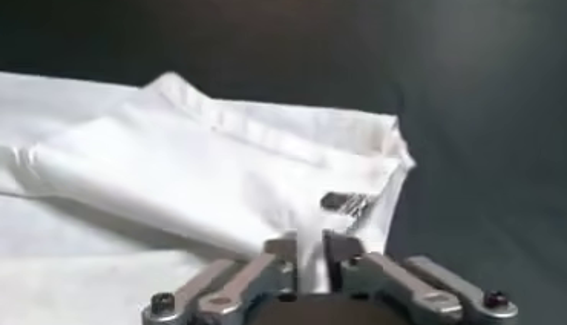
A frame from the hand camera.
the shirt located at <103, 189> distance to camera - 11.2 inches
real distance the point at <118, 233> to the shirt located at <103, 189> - 1.1 inches
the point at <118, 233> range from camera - 11.4 inches
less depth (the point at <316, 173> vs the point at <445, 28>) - the point at <316, 173>
